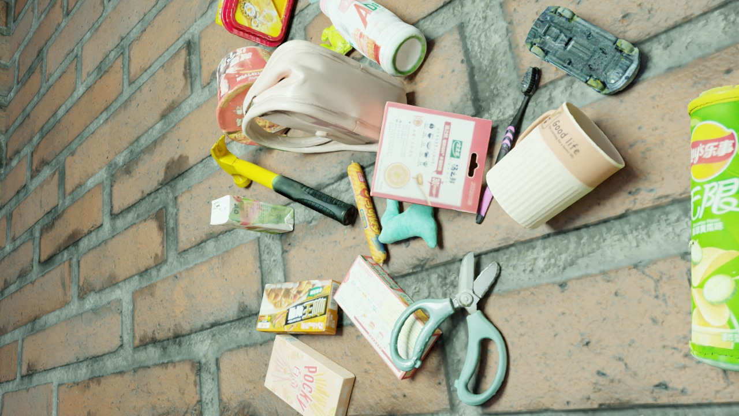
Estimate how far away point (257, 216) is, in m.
0.81
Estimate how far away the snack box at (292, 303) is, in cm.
79.5
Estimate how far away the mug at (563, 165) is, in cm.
54.3
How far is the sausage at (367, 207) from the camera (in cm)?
73.7
